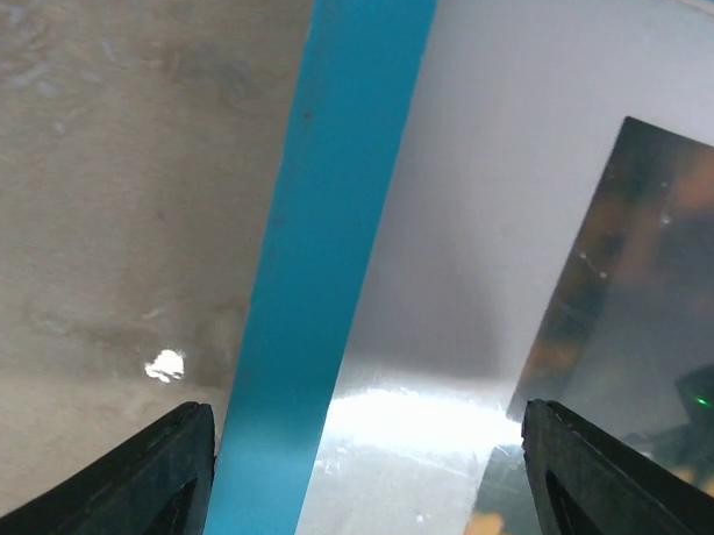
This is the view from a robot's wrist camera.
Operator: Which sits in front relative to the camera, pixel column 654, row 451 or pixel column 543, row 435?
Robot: pixel column 543, row 435
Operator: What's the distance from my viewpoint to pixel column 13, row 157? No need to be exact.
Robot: approx. 9 centimetres
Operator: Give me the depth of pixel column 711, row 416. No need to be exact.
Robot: approx. 11 centimetres
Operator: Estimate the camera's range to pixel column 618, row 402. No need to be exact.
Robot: approx. 11 centimetres
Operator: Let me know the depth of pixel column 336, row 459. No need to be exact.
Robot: approx. 11 centimetres
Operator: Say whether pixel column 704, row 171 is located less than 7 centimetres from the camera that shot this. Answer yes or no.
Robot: no
